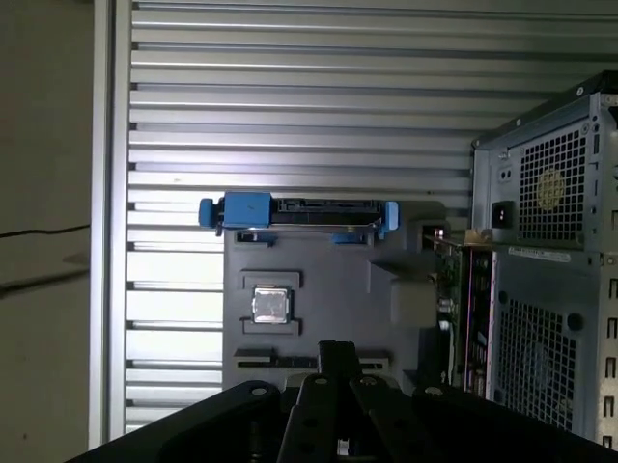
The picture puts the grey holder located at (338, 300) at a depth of 37 cm.
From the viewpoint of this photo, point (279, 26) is 38 cm away.
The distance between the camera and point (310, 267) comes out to 37 cm.
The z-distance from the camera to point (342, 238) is 35 cm.
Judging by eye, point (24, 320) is 118 cm from the camera.
